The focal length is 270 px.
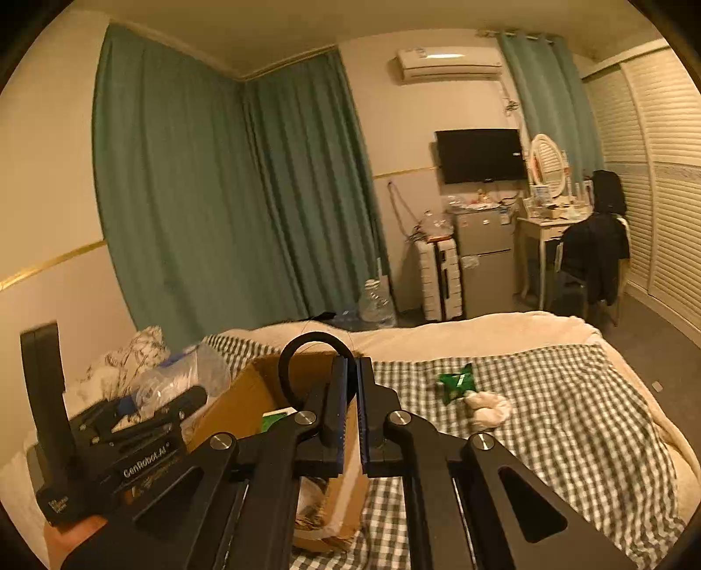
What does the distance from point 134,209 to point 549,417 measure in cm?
153.4

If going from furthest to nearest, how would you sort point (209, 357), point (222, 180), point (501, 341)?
point (222, 180)
point (501, 341)
point (209, 357)

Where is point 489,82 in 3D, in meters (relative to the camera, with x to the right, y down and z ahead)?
(1.169, -1.770, 1.513)

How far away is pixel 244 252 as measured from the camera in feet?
5.978

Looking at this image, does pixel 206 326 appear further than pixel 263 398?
Yes

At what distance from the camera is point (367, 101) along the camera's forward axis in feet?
5.893

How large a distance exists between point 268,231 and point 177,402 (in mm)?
2205

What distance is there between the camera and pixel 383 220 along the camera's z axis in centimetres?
212.8

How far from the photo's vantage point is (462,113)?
5.473 ft

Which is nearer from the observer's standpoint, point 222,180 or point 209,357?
point 209,357

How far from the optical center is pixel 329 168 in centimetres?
206.5

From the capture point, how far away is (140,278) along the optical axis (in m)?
0.914

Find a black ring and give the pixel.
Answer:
(307, 364)

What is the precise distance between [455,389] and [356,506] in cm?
28.8

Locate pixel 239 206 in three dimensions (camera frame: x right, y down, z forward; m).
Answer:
(-0.814, -0.643, 1.800)

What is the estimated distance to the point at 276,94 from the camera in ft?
6.093

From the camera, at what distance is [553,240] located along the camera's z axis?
1.470m

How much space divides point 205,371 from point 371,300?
161.2 centimetres
